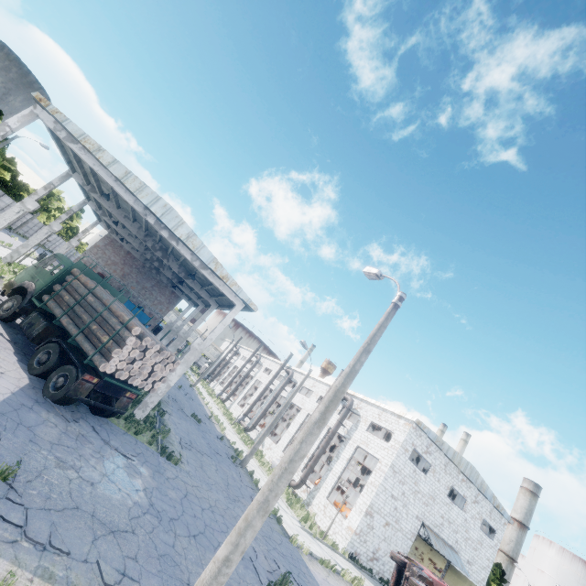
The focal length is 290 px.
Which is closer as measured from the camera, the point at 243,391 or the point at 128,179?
the point at 128,179

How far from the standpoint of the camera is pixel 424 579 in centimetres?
1530

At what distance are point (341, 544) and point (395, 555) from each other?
17.1 feet

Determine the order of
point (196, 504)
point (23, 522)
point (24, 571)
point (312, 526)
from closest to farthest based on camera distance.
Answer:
point (24, 571) → point (23, 522) → point (196, 504) → point (312, 526)

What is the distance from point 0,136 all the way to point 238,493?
20.6m

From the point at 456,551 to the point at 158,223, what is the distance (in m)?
36.5

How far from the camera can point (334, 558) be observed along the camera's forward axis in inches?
731

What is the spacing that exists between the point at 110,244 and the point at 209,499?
29.3m

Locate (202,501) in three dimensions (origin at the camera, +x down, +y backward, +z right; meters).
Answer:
(8.51, -11.97, -3.68)

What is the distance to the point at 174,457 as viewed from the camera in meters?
13.1

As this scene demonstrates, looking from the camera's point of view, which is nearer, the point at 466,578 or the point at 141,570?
the point at 141,570

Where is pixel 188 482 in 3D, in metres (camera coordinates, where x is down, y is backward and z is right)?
(8.09, -12.47, -4.46)

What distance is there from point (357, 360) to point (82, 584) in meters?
6.84

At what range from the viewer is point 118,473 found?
9.24m

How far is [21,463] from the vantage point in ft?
21.9

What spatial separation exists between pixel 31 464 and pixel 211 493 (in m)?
8.53

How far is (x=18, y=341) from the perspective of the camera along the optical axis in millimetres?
12414

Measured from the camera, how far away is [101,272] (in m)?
31.8

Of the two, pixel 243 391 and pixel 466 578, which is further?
pixel 243 391

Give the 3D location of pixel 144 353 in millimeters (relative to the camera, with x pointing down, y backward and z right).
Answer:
(2312, -11125, -5649)

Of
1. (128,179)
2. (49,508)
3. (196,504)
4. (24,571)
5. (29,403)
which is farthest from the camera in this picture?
(128,179)

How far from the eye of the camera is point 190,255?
1614 centimetres

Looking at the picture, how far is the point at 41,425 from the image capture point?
852cm
